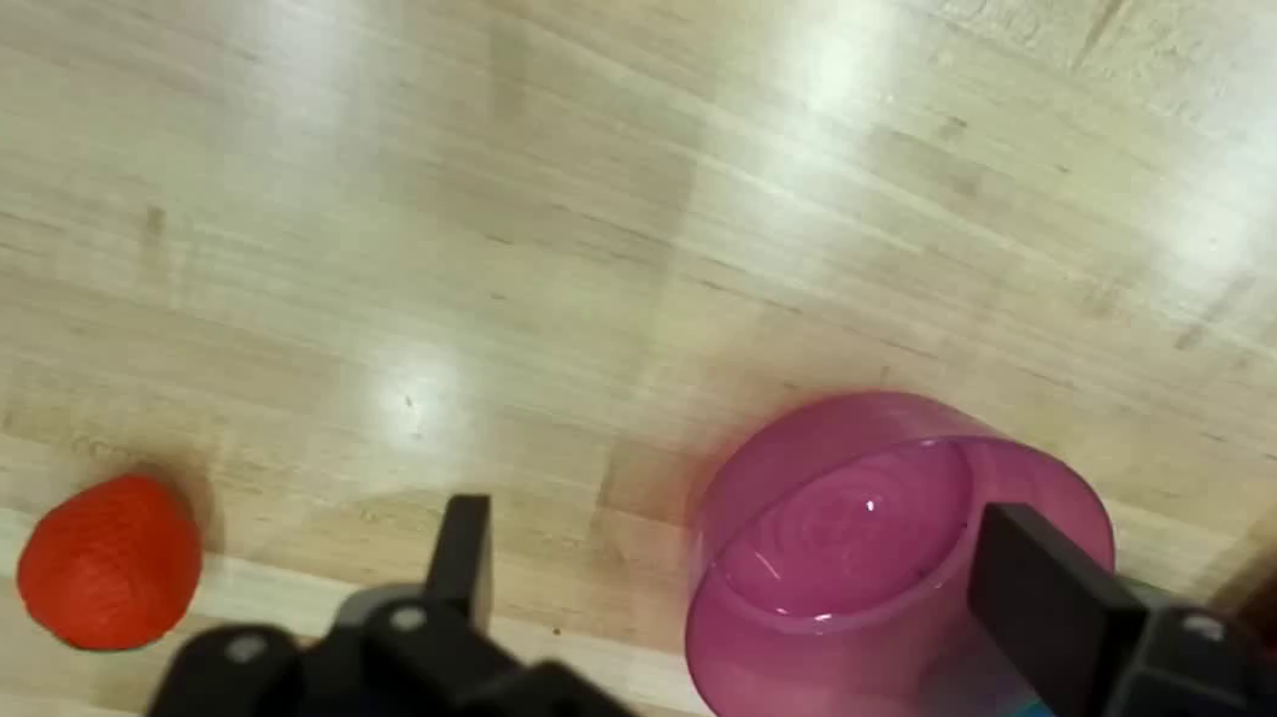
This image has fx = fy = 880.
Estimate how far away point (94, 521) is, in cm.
22.7
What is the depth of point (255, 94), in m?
0.203
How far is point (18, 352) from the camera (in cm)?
23.2
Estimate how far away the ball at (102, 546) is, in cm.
23.3
